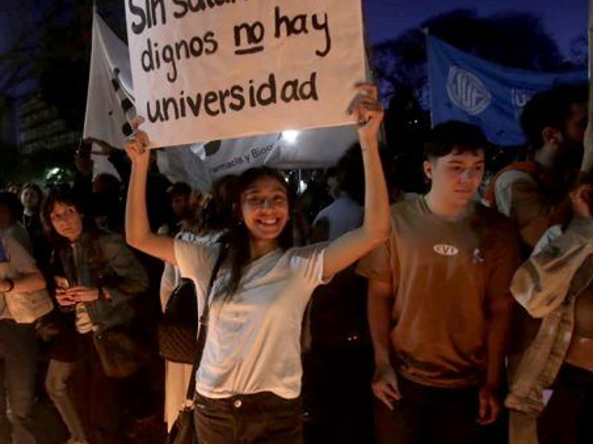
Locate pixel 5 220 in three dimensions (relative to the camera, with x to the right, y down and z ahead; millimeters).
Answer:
(-2680, -15, 4771)

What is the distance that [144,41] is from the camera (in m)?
2.72

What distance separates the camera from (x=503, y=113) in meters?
7.55

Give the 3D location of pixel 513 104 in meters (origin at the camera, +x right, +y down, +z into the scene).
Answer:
(2.78, -1.51, 7.47)

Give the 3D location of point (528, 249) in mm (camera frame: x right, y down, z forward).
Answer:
(1296, 163, 3210)

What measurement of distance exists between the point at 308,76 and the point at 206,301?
1.12 metres

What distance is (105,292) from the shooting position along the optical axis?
3.63 meters

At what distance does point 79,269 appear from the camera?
12.3ft

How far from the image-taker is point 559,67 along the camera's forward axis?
108 ft

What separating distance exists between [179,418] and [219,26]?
1.88 meters

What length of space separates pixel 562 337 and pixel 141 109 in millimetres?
2255

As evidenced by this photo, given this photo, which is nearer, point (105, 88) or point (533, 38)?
point (105, 88)

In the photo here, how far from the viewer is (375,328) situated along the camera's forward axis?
3.03m

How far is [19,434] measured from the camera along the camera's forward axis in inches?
153

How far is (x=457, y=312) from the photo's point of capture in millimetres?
2817

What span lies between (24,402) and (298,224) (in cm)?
266

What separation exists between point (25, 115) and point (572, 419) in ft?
147

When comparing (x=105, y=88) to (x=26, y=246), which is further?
(x=105, y=88)

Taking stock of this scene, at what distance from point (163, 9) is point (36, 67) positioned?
61.7ft

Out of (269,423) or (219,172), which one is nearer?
(269,423)

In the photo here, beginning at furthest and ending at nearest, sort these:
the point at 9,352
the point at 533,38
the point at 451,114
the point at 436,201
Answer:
the point at 533,38
the point at 451,114
the point at 9,352
the point at 436,201

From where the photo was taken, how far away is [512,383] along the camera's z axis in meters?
2.69

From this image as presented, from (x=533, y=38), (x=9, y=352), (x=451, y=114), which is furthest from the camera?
(x=533, y=38)
